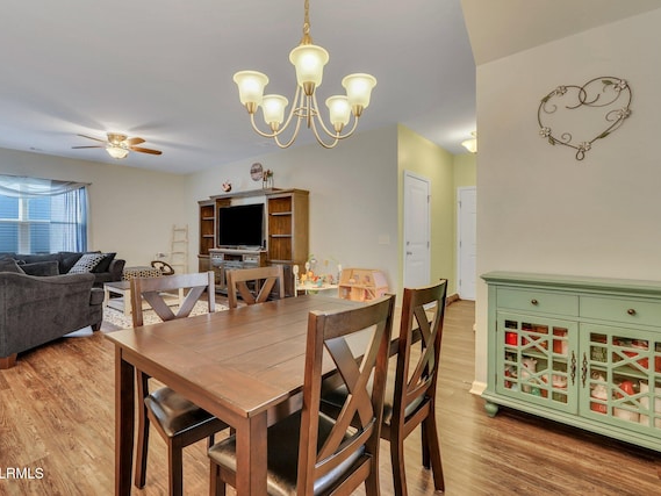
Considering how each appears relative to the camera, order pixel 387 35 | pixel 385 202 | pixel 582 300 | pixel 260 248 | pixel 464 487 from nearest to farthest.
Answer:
pixel 464 487 → pixel 582 300 → pixel 387 35 → pixel 385 202 → pixel 260 248

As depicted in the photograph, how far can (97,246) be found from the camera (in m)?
6.38

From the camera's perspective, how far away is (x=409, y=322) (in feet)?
4.01

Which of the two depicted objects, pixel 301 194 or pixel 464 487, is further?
pixel 301 194

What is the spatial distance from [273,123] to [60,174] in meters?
6.06

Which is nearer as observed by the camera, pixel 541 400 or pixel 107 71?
pixel 541 400

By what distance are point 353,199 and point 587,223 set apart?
10.0ft

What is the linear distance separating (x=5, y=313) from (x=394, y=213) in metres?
4.07

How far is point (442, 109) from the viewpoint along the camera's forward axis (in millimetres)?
3877

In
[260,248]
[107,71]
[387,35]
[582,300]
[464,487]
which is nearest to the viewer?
[464,487]

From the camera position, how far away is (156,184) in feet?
23.8

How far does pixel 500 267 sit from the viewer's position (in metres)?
2.30

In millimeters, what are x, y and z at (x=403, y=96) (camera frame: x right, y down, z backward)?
(767, -1588, -3505)

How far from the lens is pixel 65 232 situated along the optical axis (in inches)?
239

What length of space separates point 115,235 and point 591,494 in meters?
7.66

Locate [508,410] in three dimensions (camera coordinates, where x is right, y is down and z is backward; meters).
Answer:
(1.14, 1.05, -2.16)

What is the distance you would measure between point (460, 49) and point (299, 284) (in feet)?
11.2

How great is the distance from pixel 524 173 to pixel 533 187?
0.36 ft

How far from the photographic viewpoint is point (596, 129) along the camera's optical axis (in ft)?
6.47

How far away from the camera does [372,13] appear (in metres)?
2.19

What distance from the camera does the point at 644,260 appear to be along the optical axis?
186 cm

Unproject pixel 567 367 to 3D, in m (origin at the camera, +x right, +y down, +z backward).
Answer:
(1.31, 0.66, -1.86)

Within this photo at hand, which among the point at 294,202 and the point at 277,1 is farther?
the point at 294,202
